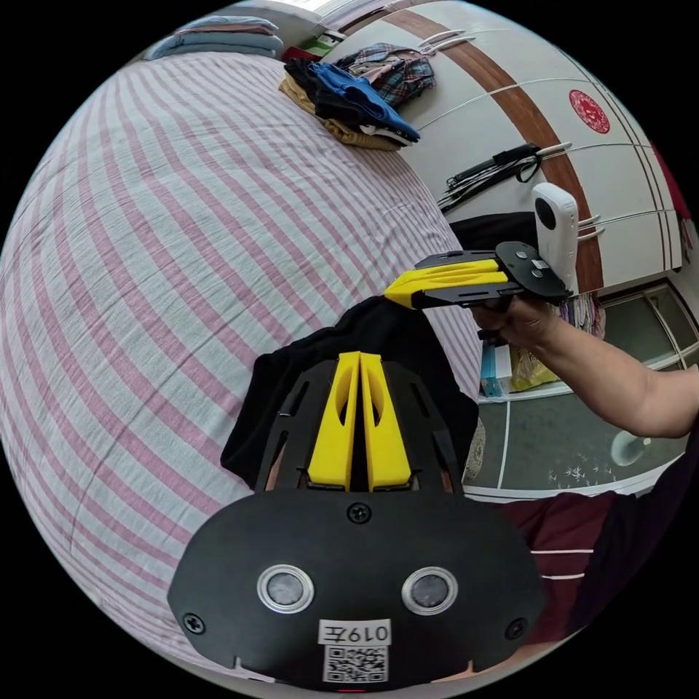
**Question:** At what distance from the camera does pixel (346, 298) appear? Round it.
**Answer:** The depth is 25 centimeters.

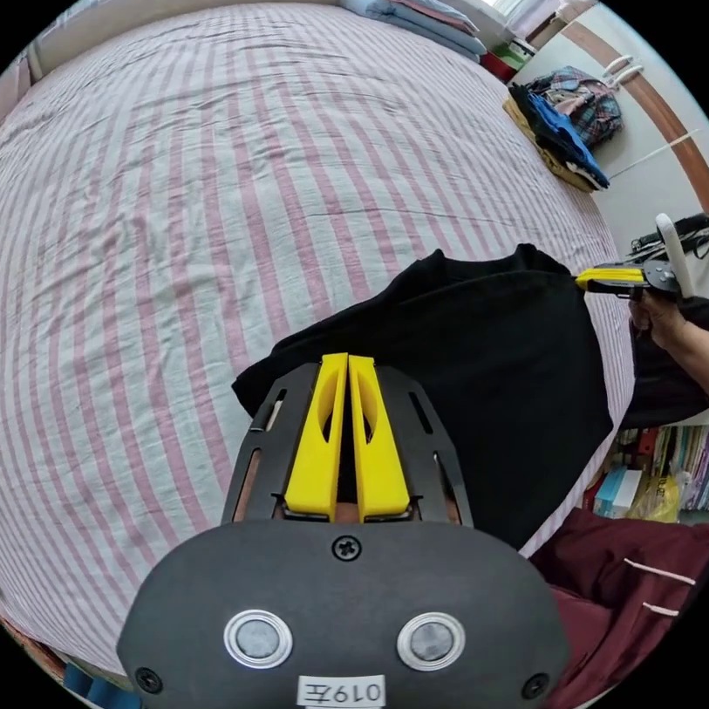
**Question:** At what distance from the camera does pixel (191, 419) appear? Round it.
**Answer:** The depth is 16 centimeters.

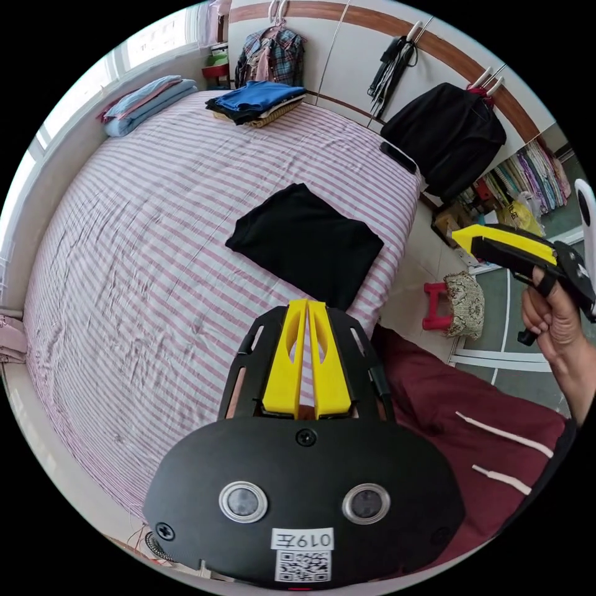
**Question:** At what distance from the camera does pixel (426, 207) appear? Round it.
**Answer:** The depth is 142 centimeters.

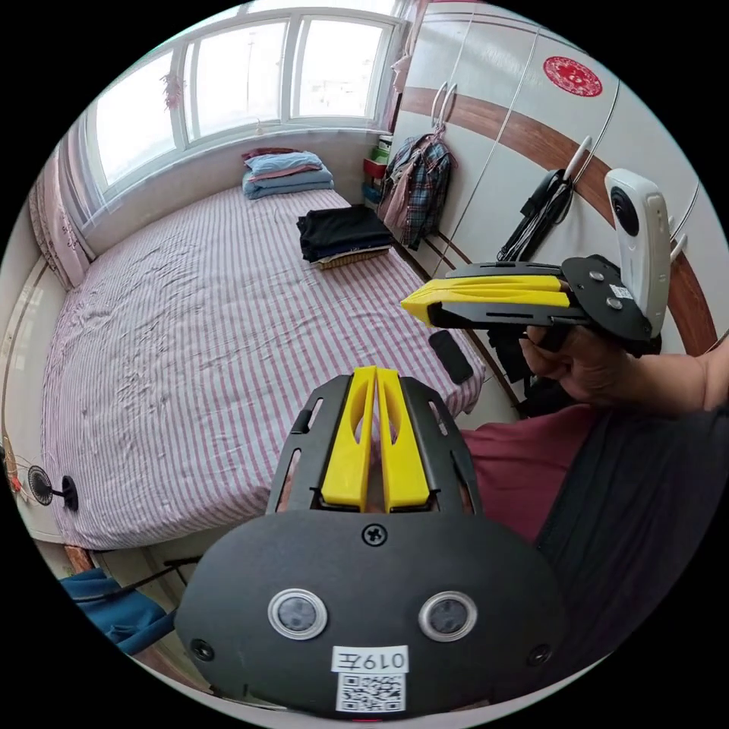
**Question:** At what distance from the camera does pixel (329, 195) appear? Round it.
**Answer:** The depth is 119 centimeters.

